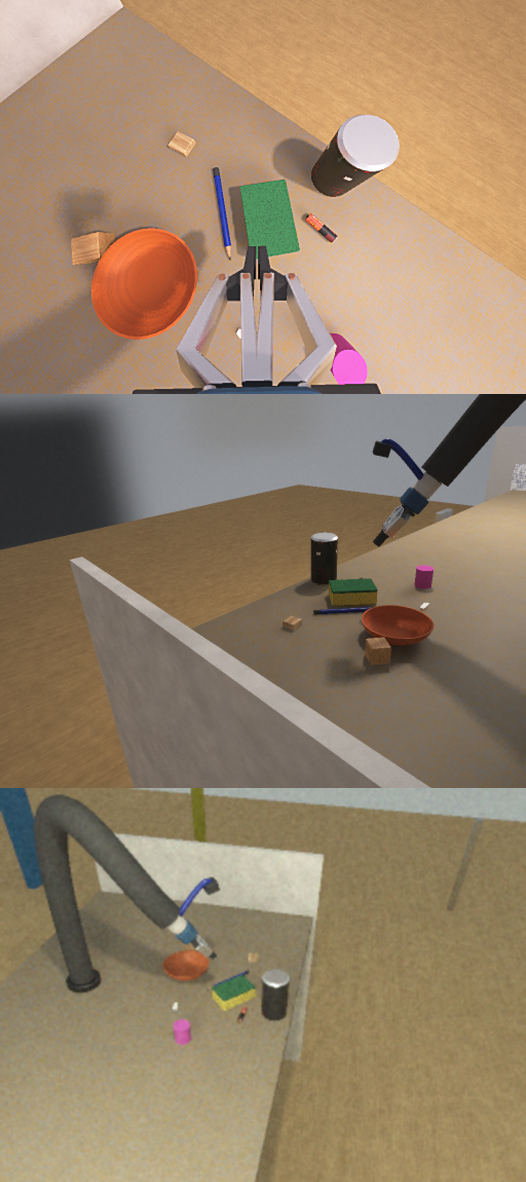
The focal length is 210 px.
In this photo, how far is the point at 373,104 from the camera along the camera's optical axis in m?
1.303

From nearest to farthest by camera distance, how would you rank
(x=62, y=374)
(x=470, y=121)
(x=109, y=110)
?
(x=62, y=374)
(x=109, y=110)
(x=470, y=121)

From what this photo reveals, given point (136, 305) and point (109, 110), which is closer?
point (136, 305)

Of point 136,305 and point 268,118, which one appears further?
point 268,118

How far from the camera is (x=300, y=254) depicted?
0.306m

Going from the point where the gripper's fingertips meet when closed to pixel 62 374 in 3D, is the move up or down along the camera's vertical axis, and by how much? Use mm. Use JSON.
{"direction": "down", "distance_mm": 180}

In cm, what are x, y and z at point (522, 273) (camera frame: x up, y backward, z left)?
(-39.6, -108.0, -134.3)

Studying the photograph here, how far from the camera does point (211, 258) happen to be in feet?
0.992

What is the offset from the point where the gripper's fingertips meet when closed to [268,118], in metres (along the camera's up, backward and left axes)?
(0.181, -0.188, -0.015)

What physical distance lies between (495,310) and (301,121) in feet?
3.779

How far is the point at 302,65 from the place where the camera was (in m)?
1.361

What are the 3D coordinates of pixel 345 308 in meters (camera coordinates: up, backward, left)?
(-0.155, -0.290, -0.115)

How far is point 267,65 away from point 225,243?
140.5cm

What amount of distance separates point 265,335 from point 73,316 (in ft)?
1.078

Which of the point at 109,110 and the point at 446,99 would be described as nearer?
the point at 109,110

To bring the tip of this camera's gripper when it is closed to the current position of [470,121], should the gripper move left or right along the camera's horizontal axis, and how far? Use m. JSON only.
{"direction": "right", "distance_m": 1.290}

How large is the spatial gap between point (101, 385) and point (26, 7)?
572 mm

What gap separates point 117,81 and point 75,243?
0.282 metres

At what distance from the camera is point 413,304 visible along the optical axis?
294mm

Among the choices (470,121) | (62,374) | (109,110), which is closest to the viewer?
(62,374)

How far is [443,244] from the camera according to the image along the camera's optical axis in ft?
1.031

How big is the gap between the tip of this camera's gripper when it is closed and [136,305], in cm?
22.0

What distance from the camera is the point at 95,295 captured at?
258mm

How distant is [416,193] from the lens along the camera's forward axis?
3.841 feet

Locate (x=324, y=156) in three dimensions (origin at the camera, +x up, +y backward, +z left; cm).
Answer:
(5.2, -26.5, -7.8)

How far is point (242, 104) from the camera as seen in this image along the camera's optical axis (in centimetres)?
36.4

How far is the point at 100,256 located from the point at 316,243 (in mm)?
293
